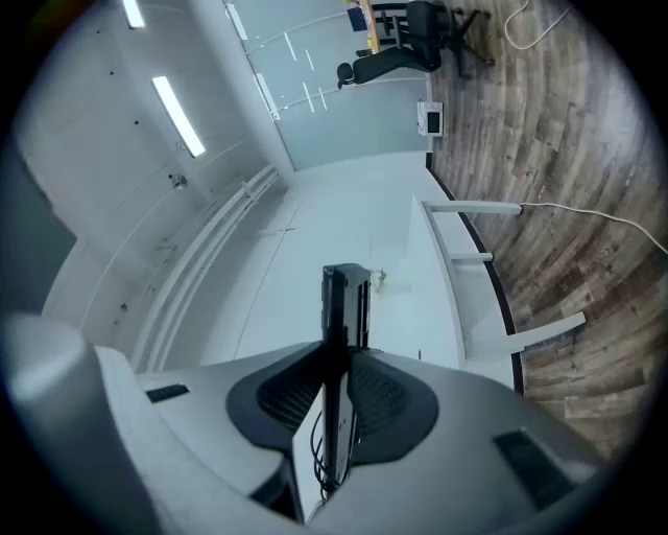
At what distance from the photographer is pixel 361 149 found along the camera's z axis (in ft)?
7.661

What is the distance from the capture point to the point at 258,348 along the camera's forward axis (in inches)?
47.46

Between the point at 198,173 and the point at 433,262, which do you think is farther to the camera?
the point at 198,173

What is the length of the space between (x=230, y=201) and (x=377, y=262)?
2070 mm

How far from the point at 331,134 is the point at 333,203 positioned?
128.0cm

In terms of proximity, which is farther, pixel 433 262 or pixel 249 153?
pixel 249 153

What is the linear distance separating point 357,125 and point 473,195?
6.602ft

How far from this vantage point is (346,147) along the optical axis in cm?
235.4

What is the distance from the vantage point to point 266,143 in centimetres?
240.2

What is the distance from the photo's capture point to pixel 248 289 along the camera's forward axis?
1654mm

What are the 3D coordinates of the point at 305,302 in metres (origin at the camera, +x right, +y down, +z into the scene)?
(-0.264, 0.331, 1.372)

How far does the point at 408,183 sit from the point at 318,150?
5.461 ft

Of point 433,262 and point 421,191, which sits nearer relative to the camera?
point 433,262

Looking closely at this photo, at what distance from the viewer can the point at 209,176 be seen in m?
2.259

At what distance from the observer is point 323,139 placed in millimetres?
2288

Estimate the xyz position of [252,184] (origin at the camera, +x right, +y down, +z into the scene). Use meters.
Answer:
(-1.343, -1.314, 2.224)

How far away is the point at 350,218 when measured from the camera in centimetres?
191.4

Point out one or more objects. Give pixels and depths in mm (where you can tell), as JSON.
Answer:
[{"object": "desk", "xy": [424, 304], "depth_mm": 775}, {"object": "keyboard", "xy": [341, 304]}]
